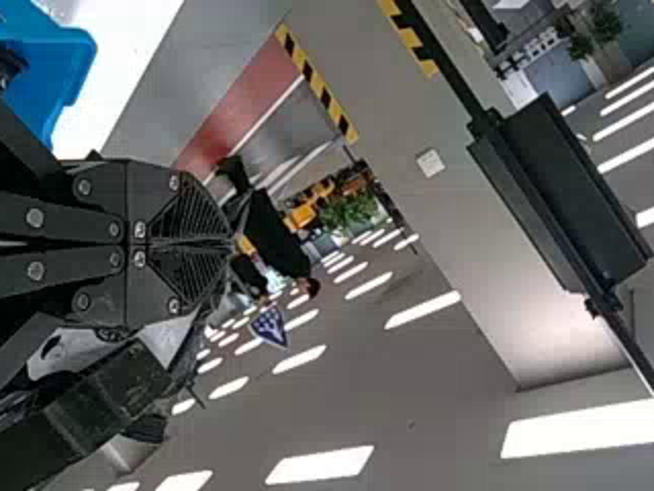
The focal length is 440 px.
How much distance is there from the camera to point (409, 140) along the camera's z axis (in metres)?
2.433

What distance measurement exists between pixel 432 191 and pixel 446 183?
0.099 meters

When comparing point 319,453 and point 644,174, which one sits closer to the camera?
point 319,453

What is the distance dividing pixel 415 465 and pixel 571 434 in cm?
94.6

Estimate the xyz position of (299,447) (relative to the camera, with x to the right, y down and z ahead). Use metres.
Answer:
(-0.227, 1.719, 3.799)

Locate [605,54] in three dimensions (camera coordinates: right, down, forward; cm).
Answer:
(716.0, -492.6, 1065.3)

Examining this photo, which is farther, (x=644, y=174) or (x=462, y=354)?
(x=644, y=174)

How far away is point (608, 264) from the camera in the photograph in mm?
1476

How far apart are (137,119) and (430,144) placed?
167.0cm

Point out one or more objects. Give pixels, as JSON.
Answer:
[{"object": "packet", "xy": [172, 340]}]

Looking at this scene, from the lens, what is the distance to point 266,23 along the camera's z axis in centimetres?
247.1

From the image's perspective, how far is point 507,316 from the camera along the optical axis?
2550 millimetres

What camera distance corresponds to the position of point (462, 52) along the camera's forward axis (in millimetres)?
2496

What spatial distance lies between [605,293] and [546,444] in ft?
3.477

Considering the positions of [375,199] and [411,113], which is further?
[375,199]

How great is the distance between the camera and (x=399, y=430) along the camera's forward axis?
3.077 metres

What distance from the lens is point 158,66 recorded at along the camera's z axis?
224.7 centimetres

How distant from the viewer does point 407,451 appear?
281.0 cm
